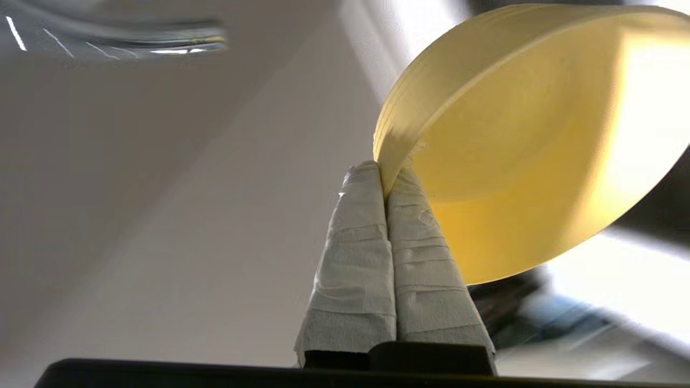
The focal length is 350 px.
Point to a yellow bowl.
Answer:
(517,162)

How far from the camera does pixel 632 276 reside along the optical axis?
0.320 meters

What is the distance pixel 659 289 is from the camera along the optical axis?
0.301 metres

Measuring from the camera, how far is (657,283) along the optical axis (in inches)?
11.79
